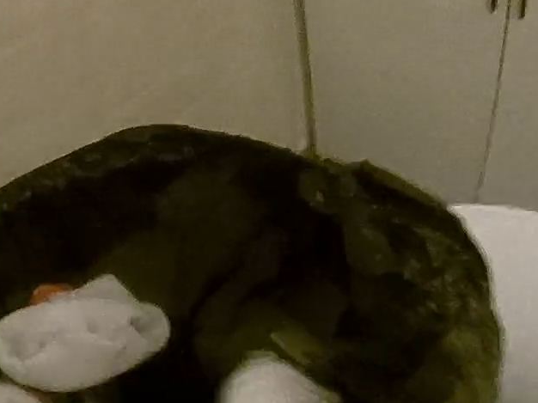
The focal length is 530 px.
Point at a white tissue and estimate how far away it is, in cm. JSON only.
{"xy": [91, 334], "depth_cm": 23.3}
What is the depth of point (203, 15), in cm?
69.7
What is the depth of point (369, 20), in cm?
108.3
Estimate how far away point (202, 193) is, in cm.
26.4
